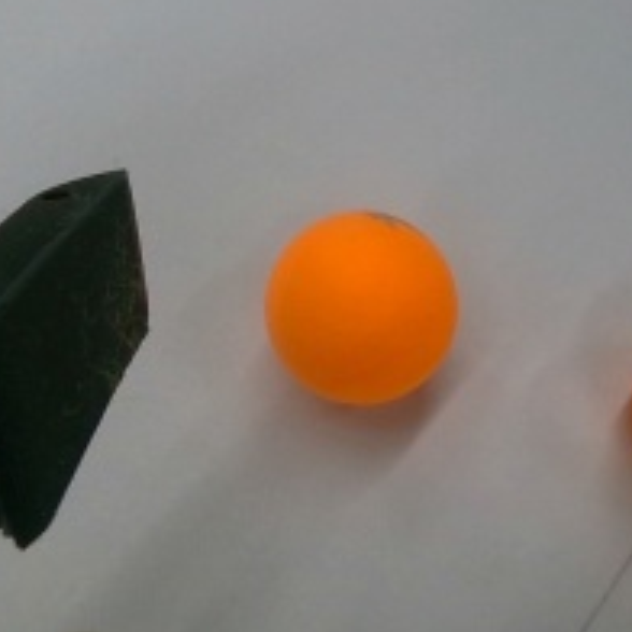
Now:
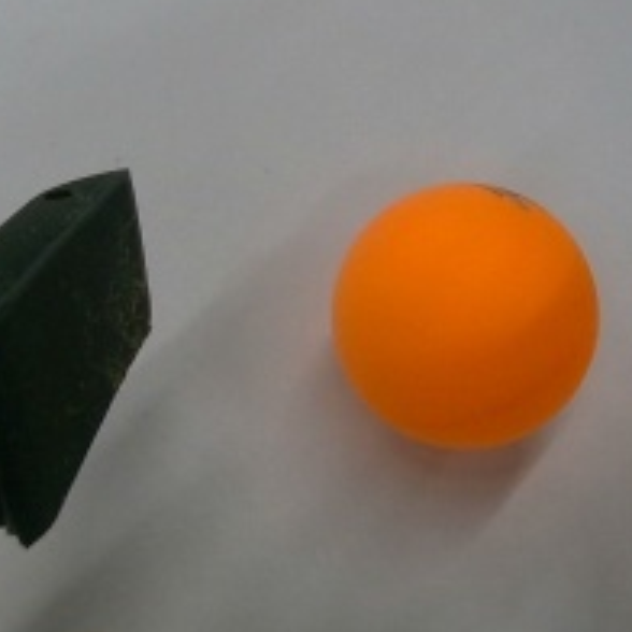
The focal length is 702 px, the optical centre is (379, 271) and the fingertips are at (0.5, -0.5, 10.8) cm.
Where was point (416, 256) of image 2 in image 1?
[320, 267]
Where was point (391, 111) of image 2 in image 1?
[322, 158]
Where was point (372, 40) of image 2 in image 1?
[308, 102]
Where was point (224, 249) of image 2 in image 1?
[190, 271]
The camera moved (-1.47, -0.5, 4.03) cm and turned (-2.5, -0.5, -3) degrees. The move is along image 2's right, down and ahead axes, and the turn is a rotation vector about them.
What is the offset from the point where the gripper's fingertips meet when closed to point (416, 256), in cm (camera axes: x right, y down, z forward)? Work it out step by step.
Match in image 1: (320, 267)
Lens distortion: small
With the camera's turn undone = (320, 267) rotated by (2.5, 0.5, 3) degrees = (327, 233)
Disparity in x = 327 - 416 = -89 px
Pixels from centre = 327 - 379 = -52 px
Depth = (focal length · move right - pixels from centre · move ahead) / disparity = (702 · (-1.47) - (-52) · 4.03) / (-89) = (-1031.94 - (-209.56)) / (-89) = -822.38 / (-89) = 9.2 cm
Right of the camera = (x - centre x) · depth / focal length = (416 - 379) · 9.2 / 702 = 0.5 cm
Down from the camera = (y - centre y) · depth / focal length = (256 - 271) · 9.2 / 702 = -0.2 cm
Offset = (right, down, depth) - fingertips = (0.5, -0.2, 9.2) - (0.5, -0.5, 10.8) = (0.0, 0.3, -1.6) cm
Is that point where the fingertips would close? yes
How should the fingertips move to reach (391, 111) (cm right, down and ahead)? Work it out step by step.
Match in image 1: (322, 158)
Lens distortion: small
With the camera's turn undone = (322, 158) rotated by (2.5, 0.5, 3) degrees = (335, 124)
Disparity in x = 335 - 391 = -56 px
Pixels from centre = 335 - 379 = -44 px
Depth = (focal length · move right - pixels from centre · move ahead) / disparity = (702 · (-1.47) - (-44) · 4.03) / (-56) = (-1031.94 - (-177.32)) / (-56) = -854.62 / (-56) = 15.3 cm
Right of the camera = (x - centre x) · depth / focal length = (391 - 379) · 15.3 / 702 = 0.3 cm
Down from the camera = (y - centre y) · depth / focal length = (111 - 271) · 15.3 / 702 = -3.5 cm
Offset = (right, down, depth) - fingertips = (0.3, -3.5, 15.3) - (0.5, -0.5, 10.8) = (-0.2, -3.0, 4.5) cm
Is that point where the fingertips would close? no
